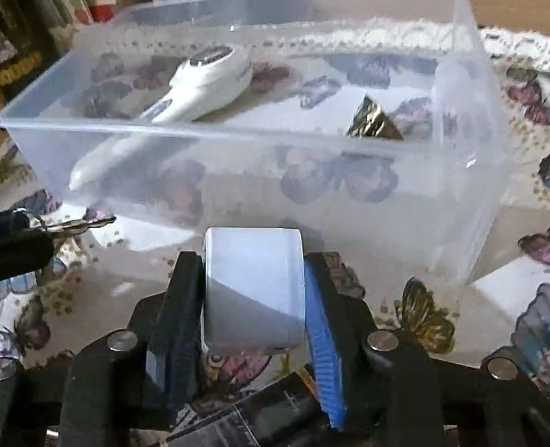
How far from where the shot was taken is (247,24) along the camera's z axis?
279mm

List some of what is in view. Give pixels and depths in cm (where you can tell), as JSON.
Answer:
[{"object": "dark tube", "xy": [233, 440], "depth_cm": 13.0}, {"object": "clear plastic box", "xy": [467, 193]}, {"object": "white rectangular block", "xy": [255, 290], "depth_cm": 11.2}]

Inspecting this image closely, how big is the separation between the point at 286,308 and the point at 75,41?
1.166 feet

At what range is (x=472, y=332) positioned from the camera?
15.0cm

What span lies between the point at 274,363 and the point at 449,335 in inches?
2.87

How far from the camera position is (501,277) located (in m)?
0.162

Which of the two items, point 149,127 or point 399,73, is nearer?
point 149,127

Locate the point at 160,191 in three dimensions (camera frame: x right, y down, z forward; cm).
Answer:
(-5.4, -1.4, 18.5)

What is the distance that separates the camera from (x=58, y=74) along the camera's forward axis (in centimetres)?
22.0

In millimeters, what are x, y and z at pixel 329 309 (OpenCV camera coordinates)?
(13, 21, 93)

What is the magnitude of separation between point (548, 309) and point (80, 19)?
0.423 metres

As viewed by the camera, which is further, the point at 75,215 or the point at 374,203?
the point at 75,215

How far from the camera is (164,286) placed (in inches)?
7.46

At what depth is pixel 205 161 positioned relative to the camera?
15.5 cm

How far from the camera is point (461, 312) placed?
157 millimetres

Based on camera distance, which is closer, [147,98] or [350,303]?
[350,303]

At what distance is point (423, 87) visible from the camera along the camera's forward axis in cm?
25.8

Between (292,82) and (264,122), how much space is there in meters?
0.050
